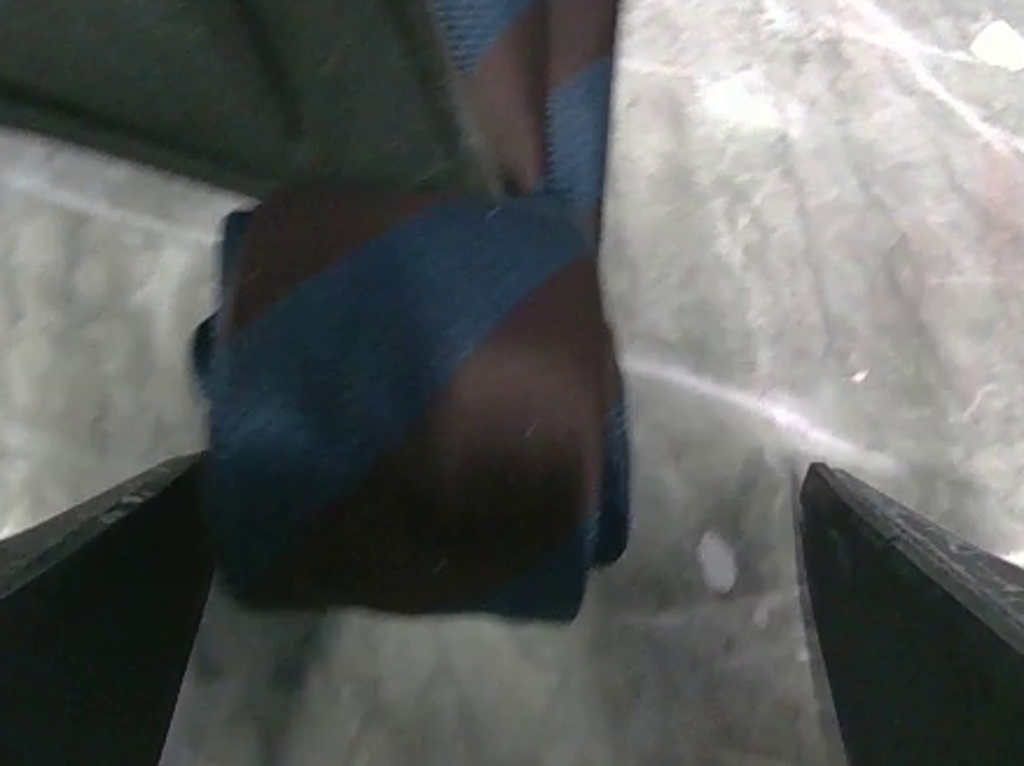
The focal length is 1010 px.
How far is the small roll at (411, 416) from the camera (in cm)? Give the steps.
Real size ≈ 4.9 cm
Endpoints: (403, 611), (422, 196)
Size in pixels = √((422 - 403)² + (611 - 196)²) = 415 px
Depth = focal length × real size / size in pixels = 1010 × 4.9 / 415 = 11.9 cm
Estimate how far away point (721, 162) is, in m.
0.17
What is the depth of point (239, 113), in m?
0.13
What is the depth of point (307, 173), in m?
0.14
